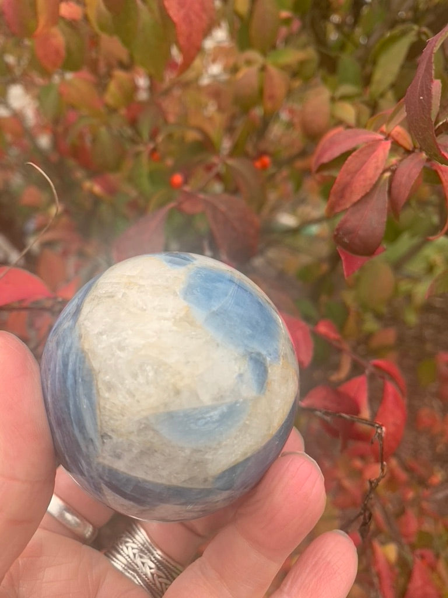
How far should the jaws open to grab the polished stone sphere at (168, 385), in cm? 5.2 cm
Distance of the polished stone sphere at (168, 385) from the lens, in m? 0.126 m
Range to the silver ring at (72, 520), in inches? 7.4 in
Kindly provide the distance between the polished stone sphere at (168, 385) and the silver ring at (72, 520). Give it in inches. 3.3 in
